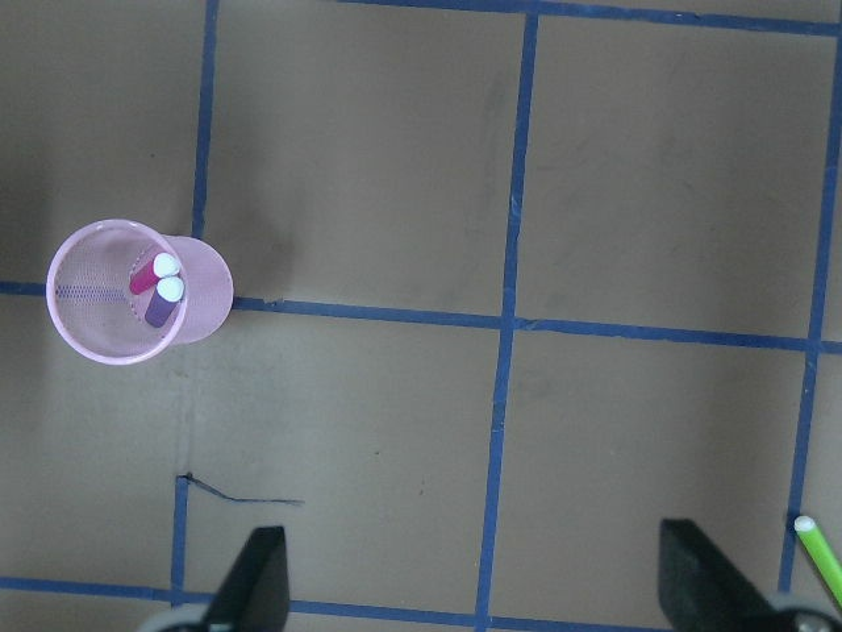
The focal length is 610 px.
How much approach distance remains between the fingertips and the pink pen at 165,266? 20.7 centimetres in the pointing direction.
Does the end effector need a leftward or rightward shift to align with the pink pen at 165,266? Left.
